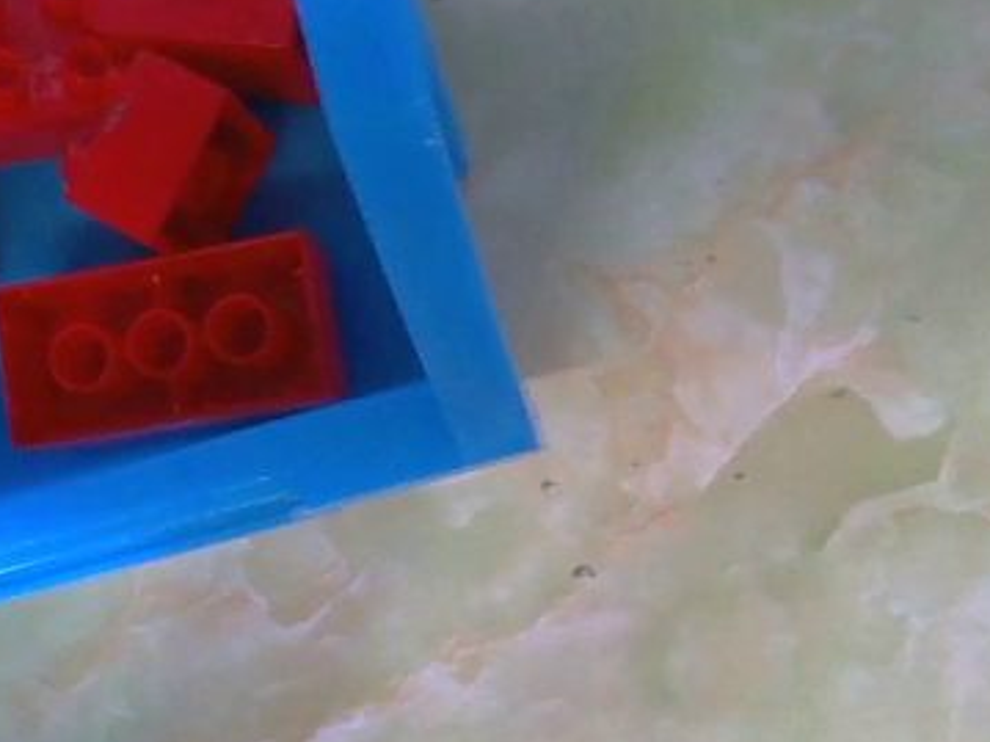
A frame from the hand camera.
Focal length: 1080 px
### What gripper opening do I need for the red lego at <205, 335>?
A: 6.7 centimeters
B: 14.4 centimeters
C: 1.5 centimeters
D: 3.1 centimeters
D

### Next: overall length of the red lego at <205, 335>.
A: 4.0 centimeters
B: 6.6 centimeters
B

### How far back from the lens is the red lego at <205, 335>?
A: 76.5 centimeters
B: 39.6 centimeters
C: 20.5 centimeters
C

